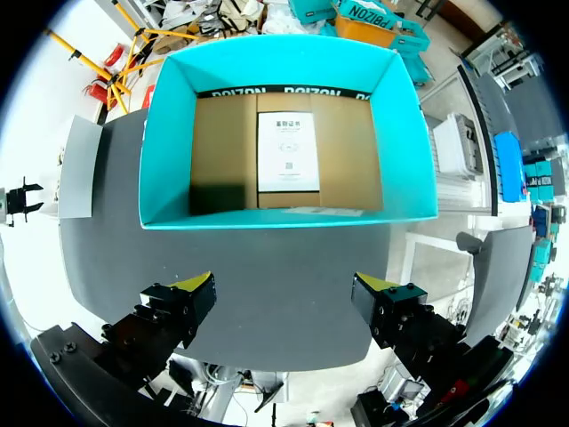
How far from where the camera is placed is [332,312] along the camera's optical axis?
1.158ft

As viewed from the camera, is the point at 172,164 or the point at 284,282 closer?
the point at 172,164

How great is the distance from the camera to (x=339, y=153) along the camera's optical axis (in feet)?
1.14

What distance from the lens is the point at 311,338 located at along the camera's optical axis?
0.35m

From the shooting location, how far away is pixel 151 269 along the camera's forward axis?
0.35 meters

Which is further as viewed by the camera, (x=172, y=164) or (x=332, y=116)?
(x=332, y=116)

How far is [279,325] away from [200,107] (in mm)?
505

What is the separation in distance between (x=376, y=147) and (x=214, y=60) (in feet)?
1.17

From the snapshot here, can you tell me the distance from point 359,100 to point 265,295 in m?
0.46

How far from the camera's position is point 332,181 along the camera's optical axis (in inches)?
13.67

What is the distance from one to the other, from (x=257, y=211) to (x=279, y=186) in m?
0.07

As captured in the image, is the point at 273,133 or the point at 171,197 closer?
the point at 171,197

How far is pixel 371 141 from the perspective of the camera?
0.34 m

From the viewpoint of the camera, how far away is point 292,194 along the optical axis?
34.8 centimetres

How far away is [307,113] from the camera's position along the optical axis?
1.128 feet

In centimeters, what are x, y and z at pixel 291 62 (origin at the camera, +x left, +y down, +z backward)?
(-1.0, -26.1, -25.4)

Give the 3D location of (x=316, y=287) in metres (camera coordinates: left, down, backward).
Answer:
(-0.062, 0.153, -0.352)

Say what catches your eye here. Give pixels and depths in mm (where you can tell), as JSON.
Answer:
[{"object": "shoebox", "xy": [284, 218]}, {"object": "white paper sheet", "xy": [286, 151], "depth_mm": 346}]
